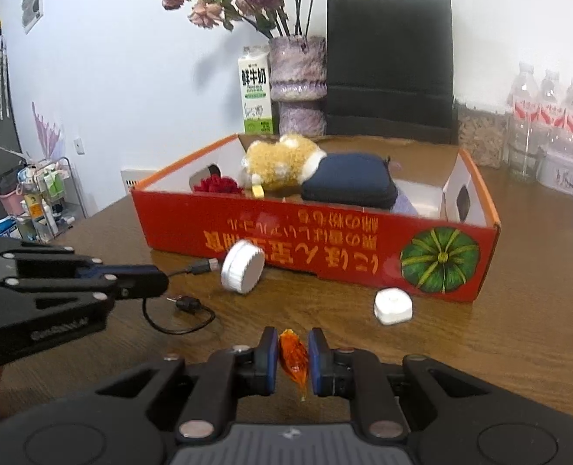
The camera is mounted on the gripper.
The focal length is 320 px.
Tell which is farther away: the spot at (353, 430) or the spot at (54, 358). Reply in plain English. That would be the spot at (54, 358).
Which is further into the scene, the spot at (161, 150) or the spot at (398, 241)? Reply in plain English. The spot at (161, 150), by depth.
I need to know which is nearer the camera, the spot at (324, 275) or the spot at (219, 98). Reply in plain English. The spot at (324, 275) is nearer the lens.
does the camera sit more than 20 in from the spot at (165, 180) No.
